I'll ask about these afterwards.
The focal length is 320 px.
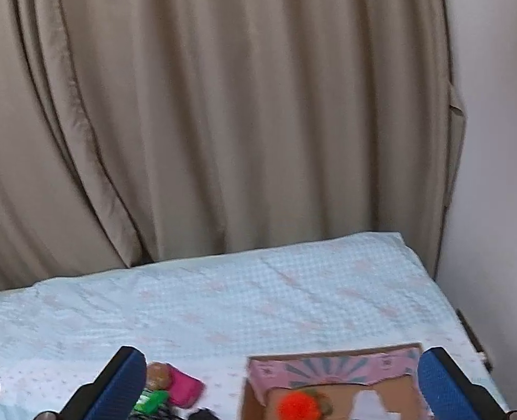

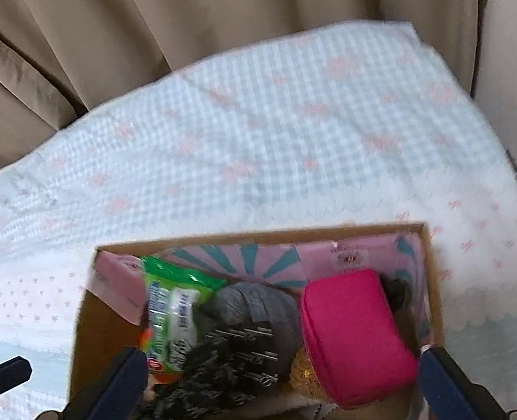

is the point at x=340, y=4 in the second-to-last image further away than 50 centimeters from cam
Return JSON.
{"estimate": true}
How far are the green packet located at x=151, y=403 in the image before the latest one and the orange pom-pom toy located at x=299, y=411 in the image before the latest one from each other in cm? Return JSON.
{"estimate_cm": 27.9}
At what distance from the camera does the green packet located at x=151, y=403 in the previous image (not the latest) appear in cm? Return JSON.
{"estimate_cm": 50.0}
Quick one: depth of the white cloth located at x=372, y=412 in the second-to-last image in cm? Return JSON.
{"estimate_cm": 44.3}
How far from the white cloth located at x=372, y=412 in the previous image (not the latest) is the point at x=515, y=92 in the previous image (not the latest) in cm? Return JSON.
{"estimate_cm": 71.3}
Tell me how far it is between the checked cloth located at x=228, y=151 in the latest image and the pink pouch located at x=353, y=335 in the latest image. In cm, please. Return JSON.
{"estimate_cm": 32.0}
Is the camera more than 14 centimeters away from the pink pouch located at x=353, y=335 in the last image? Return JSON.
{"estimate": true}
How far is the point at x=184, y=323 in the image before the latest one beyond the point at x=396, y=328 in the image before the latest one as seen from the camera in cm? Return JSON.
{"estimate_cm": 14.8}
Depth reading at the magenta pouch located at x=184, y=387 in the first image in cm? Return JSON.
{"estimate_cm": 54.4}
